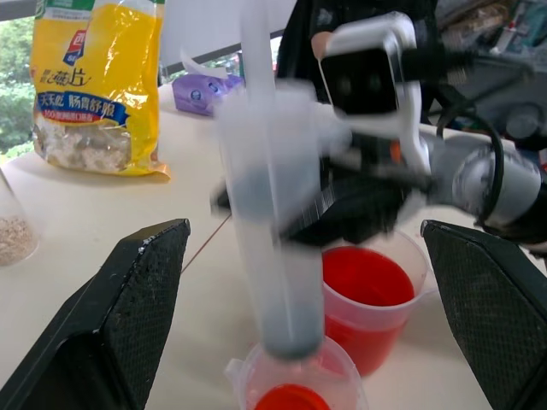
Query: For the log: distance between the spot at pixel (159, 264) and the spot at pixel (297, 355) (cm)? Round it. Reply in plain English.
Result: A string stretched from the spot at pixel (159, 264) to the spot at pixel (297, 355) would measure 12 centimeters.
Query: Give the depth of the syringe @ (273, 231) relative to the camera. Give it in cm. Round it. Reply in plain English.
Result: The syringe @ (273, 231) lies at roughly 13 centimeters from the camera.
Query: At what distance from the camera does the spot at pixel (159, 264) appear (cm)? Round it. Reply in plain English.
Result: From the lens, the spot at pixel (159, 264) is about 8 centimeters away.
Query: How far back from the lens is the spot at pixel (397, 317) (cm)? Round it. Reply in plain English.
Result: Relative to the camera, the spot at pixel (397, 317) sits at a depth of 23 centimeters.
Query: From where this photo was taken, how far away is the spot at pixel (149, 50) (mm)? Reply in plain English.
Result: The camera sees the spot at pixel (149, 50) at a depth of 433 millimeters.
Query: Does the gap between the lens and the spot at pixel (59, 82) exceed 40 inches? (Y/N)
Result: N.
